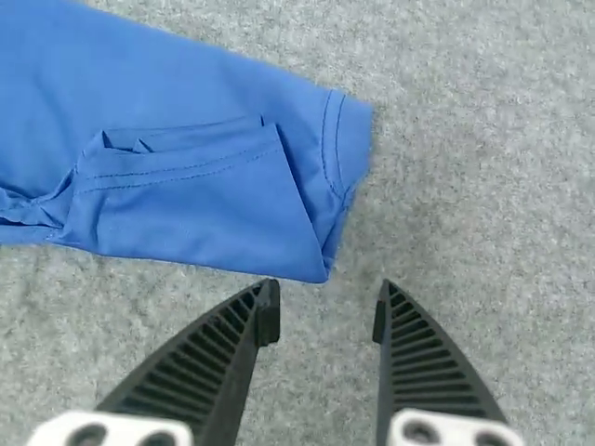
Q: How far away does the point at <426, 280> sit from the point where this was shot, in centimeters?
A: The camera is 25.8 cm from the point at <426, 280>.
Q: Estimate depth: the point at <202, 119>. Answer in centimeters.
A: It's roughly 23.7 cm from the lens.
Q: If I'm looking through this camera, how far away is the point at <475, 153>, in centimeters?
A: That's 28.2 cm.
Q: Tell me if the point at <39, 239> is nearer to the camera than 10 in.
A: Yep.
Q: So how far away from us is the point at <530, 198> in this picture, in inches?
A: Close to 11.2 in.
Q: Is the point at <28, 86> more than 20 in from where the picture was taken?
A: Nope.
